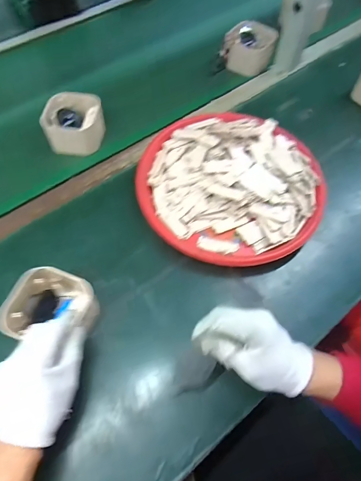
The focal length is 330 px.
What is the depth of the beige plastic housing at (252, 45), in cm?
71.0
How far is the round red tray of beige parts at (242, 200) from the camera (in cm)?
53.0
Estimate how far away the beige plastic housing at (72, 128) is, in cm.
57.1
